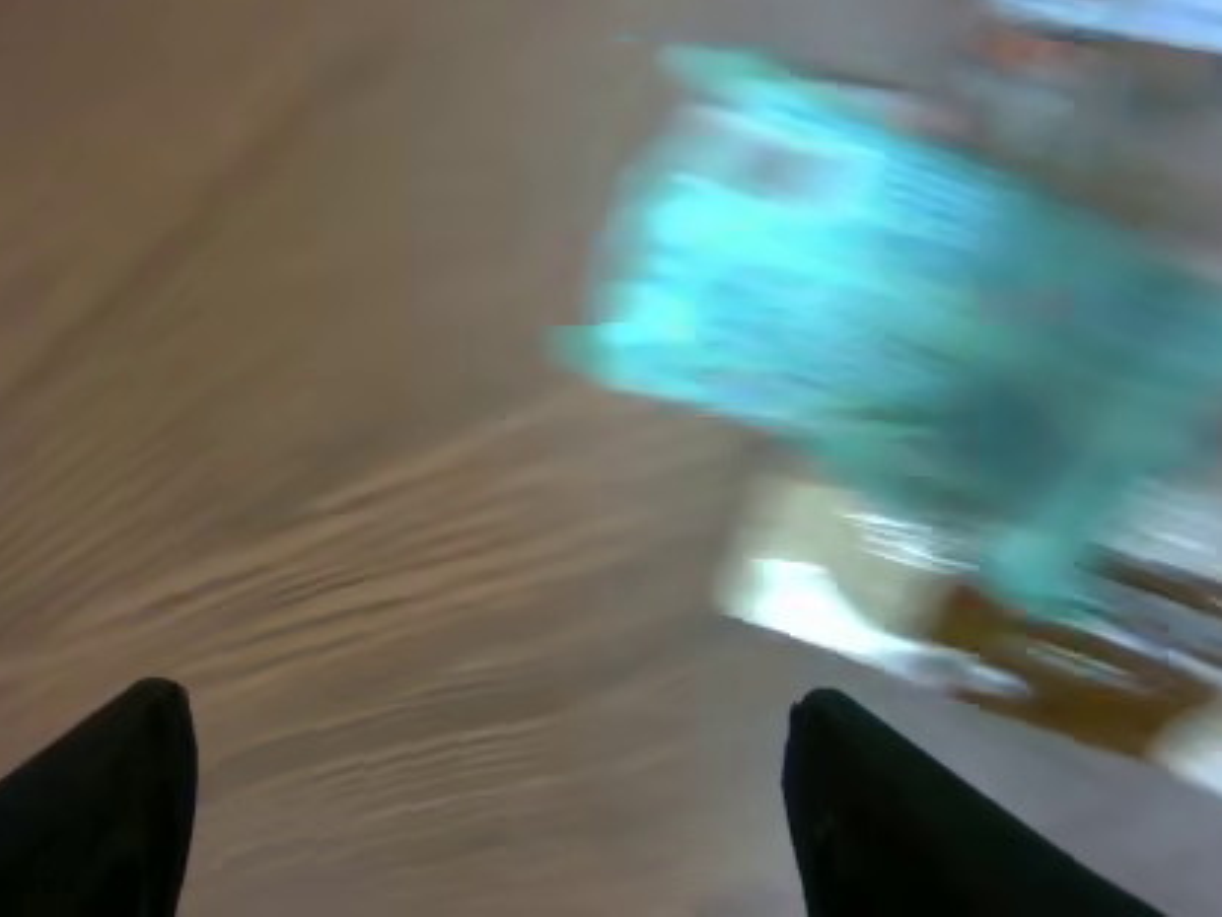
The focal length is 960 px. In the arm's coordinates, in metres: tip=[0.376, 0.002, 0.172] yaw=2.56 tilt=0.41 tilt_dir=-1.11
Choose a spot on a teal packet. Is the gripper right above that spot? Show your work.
Teal packet: at (856, 297)
Going straight down, the gripper lands at: (733, 375)
Offset right in the picture ≈ 0.029 m
Offset up in the picture ≈ 0.021 m
Picture right, in the arm's axes = (cos(yaw), sin(yaw)) = (cos(2.56), sin(2.56)) = (-0.836, 0.549)
Picture up, in the arm's axes = (-sin(yaw), cos(yaw)) = (-0.549, -0.836)
Move = offset right × picture right + offset up × picture up = 0.029 × (-0.836, 0.549) + 0.021 × (-0.549, -0.836) = (-0.036, -0.002) m
Goal = tip + move = (0.376, 0.002) + (-0.036, -0.002) = (0.340, 0.000) m
Length of the move = √((-0.036)² + (-0.002)²) = 0.036 m
Lined up (within 0.02 m)? 0.036 ≥ 0.02, so no
